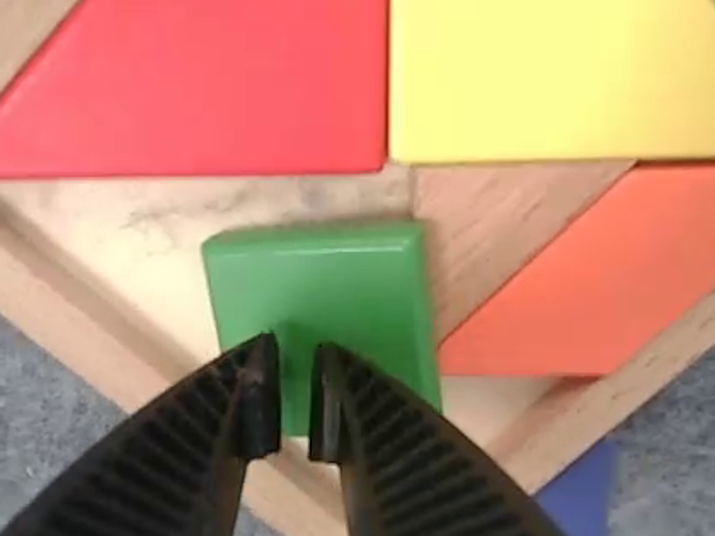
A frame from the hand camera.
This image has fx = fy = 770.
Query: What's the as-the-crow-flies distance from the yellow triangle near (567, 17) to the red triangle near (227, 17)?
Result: 5.0 centimeters
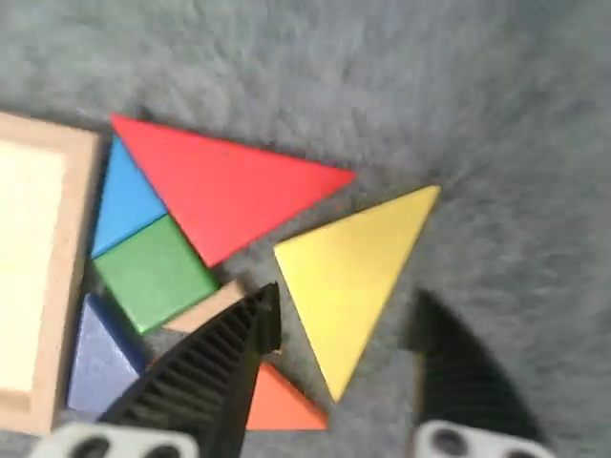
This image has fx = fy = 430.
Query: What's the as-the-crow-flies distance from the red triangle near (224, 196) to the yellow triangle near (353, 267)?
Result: 5.9 centimeters
